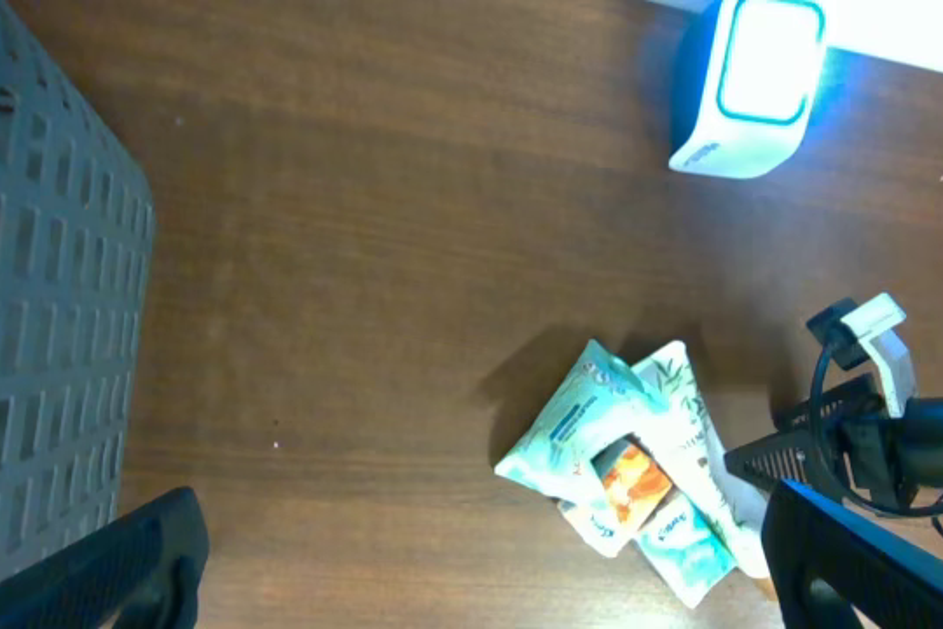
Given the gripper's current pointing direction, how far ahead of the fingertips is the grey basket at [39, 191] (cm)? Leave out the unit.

15.0

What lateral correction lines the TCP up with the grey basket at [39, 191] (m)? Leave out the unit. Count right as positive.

-0.178

